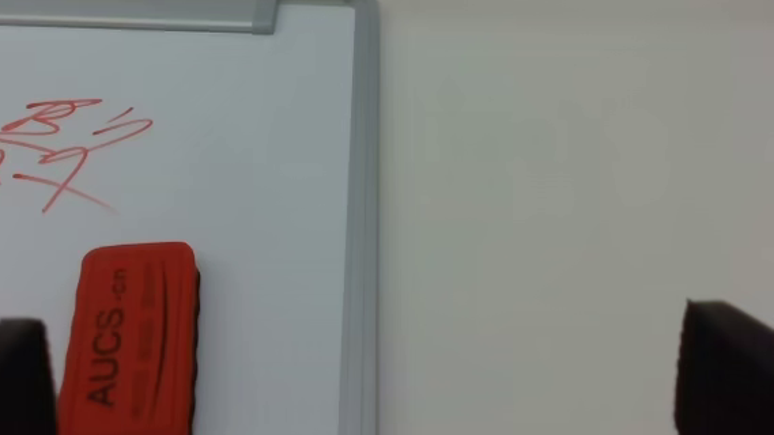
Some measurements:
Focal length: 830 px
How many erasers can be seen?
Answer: One.
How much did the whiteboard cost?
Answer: The photo can't show that.
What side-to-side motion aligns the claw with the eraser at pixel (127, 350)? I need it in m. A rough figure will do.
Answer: 0.10 to the left
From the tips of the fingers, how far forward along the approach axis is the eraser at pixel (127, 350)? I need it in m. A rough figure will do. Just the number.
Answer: 0.22
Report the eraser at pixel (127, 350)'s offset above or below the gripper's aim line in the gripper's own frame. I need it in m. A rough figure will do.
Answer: 0.17 down
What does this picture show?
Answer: A red eraser printed with AUCS.cn rests on a whiteboard with red marker scribbles, beside a plain pale surface, with dark gripper fingers at the edges.
